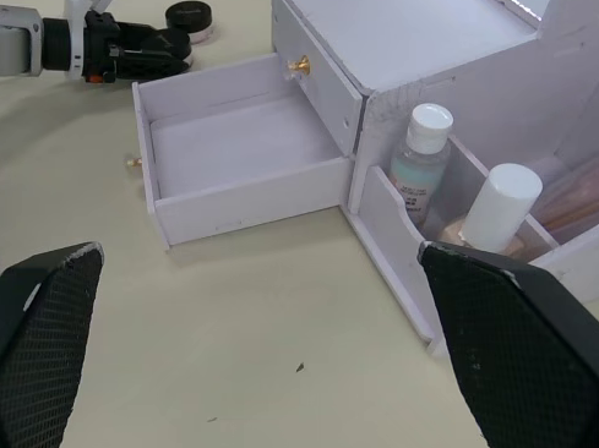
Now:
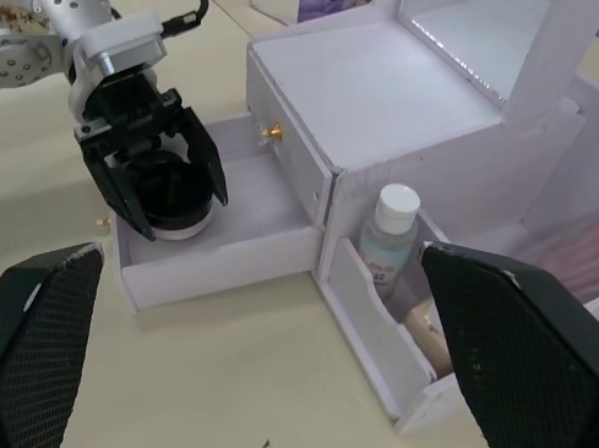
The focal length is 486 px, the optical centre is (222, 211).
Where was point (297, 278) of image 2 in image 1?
[326, 214]
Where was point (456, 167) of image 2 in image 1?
[488, 91]
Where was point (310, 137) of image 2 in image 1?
[339, 63]
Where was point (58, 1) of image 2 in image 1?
moved
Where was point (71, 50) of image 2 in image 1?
moved
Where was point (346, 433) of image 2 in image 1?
[379, 356]
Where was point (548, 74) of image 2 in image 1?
out of view
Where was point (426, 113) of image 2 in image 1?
[458, 35]
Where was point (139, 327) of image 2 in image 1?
[172, 262]
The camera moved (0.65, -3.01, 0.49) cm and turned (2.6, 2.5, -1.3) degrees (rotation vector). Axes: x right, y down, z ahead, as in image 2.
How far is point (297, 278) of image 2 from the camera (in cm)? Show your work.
Same point in image 1: (326, 214)
Lens distortion: small
Corrected for the turn = (326, 214) rotated by (-2.6, -2.5, 1.3) degrees = (304, 238)
Shift in y = 238 - 278 = -40 px
Pixels from centre = 238 - 211 = 27 px
Depth = (focal length * move down - pixels from centre * move ahead) / shift = (486 * (-3.01) - 27 * 0.49) / (-40) = (-1462.86 - 13.23) / (-40) = -1476.09 / (-40) = 36.9 cm
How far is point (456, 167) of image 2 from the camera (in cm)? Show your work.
Same point in image 1: (488, 91)
Lens distortion: small
Corrected for the turn = (488, 91) rotated by (-2.6, -2.5, 1.3) degrees = (461, 122)
Shift in y = 122 - 167 = -45 px
Pixels from centre = 122 - 211 = -89 px
Depth = (focal length * move down - pixels from centre * move ahead) / shift = (486 * (-3.01) - (-89) * 0.49) / (-45) = (-1462.86 - (-43.61)) / (-45) = -1419.25 / (-45) = 31.5 cm
